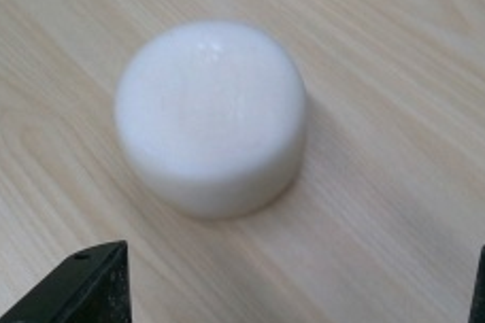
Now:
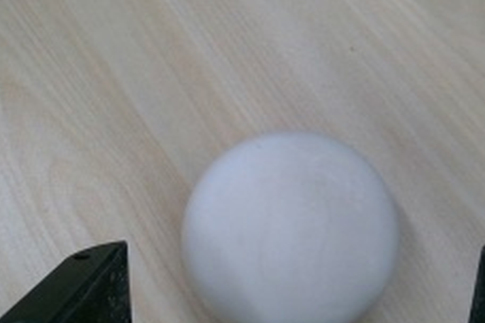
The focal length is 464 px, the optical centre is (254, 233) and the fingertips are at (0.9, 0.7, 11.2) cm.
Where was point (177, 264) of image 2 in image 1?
[124, 179]
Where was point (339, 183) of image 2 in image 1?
[244, 59]
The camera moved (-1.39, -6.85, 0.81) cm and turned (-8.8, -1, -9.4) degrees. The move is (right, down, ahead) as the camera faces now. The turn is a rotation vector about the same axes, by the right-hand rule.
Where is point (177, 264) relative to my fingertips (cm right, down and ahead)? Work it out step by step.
Same point in image 1: (124, 179)
Lens distortion: small
Corrected for the turn = (124, 179) rotated by (8.8, 1, 9.4) degrees = (145, 85)
Parallax in y = 85 - 264 = -179 px
Pixels from centre = 85 - 233 = -148 px
Depth = (focal length * move down - pixels from centre * move ahead) / parallax = (464 * (-6.85) - (-148) * 0.81) / (-179) = (-3178.4 - (-119.88)) / (-179) = -3058.52 / (-179) = 17.1 cm
Right of the camera = (x - centre x) * depth / focal length = (177 - 254) * 17.1 / 464 = -2.8 cm
Down from the camera = (y - centre y) * depth / focal length = (264 - 233) * 17.1 / 464 = 1.1 cm
From the fingertips = (right, down, depth) - fingertips = (-2.8, 1.1, 17.1) - (0.9, 0.7, 11.2) = (-3.7, 0.4, 5.9) cm
If I closed now, would that point be between the fingertips? no
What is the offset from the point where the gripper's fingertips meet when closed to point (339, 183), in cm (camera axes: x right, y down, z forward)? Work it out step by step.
Same point in image 1: (244, 59)
Lens distortion: small
Corrected for the turn = (244, 59) rotated by (8.8, 1, 9.4) degrees = (288, -26)
Parallax in y = -26 - 183 = -209 px
Pixels from centre = -26 - 233 = -259 px
Depth = (focal length * move down - pixels from centre * move ahead) / parallax = (464 * (-6.85) - (-259) * 0.81) / (-209) = (-3178.4 - (-209.79)) / (-209) = -2968.61 / (-209) = 14.2 cm
Right of the camera = (x - centre x) * depth / focal length = (339 - 254) * 14.2 / 464 = 2.6 cm
Down from the camera = (y - centre y) * depth / focal length = (183 - 233) * 14.2 / 464 = -1.5 cm
From the fingertips = (right, down, depth) - fingertips = (2.6, -1.5, 14.2) - (0.9, 0.7, 11.2) = (1.7, -2.2, 3.0) cm
If I closed now, would that point be between the fingertips? no
